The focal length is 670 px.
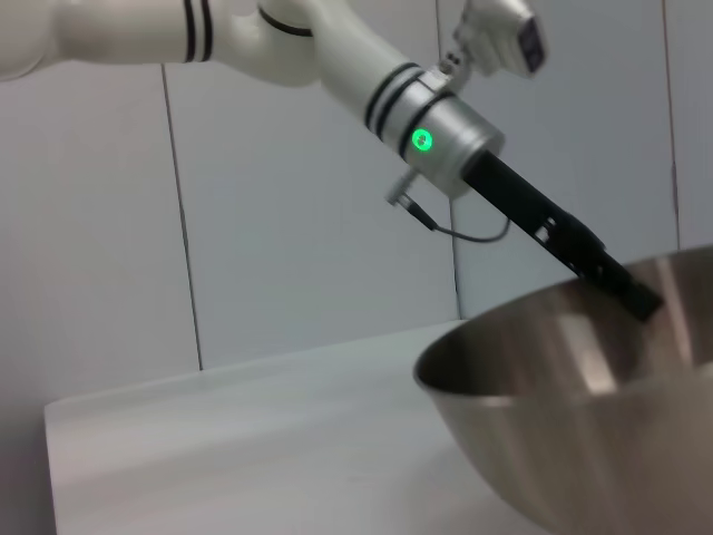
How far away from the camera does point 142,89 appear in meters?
0.814

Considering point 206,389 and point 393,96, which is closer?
point 393,96

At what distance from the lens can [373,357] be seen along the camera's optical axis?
2.800 feet

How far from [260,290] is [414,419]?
364 millimetres

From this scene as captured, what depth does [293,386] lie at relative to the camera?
74.9cm

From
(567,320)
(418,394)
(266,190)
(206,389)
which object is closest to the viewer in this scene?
(567,320)

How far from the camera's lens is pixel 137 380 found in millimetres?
835

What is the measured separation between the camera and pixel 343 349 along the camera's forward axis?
0.917 metres

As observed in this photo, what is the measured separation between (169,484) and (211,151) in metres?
0.470

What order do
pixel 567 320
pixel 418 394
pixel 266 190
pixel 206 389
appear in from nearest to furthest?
pixel 567 320, pixel 418 394, pixel 206 389, pixel 266 190

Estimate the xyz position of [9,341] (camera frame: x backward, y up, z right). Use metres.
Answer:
(-0.772, -0.082, -0.402)

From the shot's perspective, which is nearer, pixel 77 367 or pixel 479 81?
pixel 77 367

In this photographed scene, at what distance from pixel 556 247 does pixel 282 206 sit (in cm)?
51.8

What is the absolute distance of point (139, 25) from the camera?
47.1cm

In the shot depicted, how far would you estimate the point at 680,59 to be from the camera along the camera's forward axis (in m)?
0.658

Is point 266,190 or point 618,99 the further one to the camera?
point 266,190

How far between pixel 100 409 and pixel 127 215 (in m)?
0.232

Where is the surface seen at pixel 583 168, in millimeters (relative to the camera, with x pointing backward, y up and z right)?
(-785, 116, 254)

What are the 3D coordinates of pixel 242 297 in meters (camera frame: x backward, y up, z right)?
(-0.884, -0.037, -0.160)

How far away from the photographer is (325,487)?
0.469 metres

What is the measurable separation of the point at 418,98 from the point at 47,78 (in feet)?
1.672

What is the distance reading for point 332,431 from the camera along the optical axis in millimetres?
586

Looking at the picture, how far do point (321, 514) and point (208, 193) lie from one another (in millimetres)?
523
